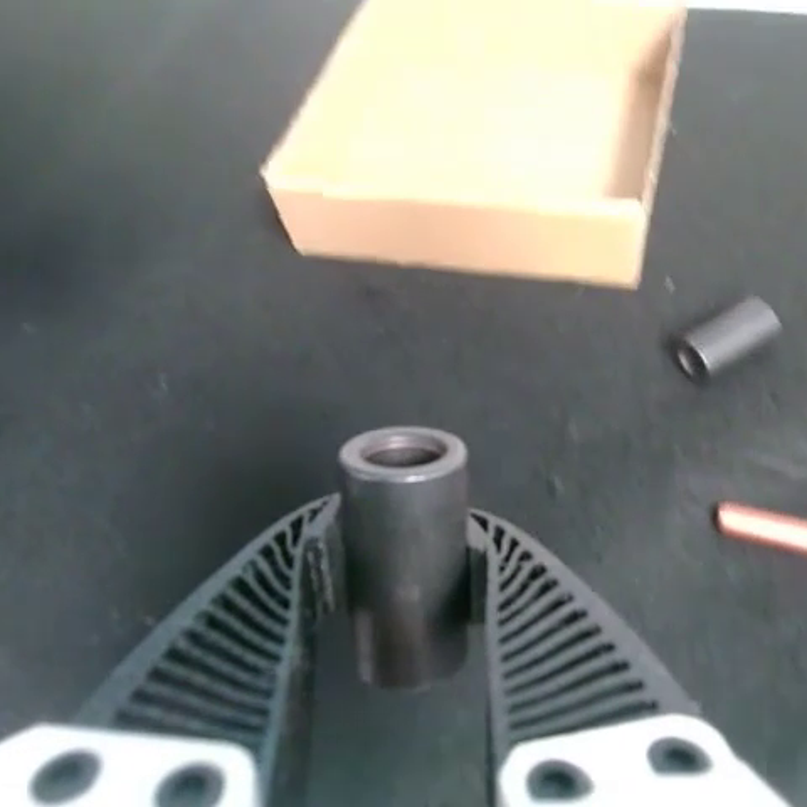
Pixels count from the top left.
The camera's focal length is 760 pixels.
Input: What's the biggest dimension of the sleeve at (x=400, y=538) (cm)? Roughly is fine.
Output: 4cm.
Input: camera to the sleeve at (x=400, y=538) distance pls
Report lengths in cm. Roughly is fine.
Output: 11cm.
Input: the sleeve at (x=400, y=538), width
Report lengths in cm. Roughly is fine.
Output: 2cm.
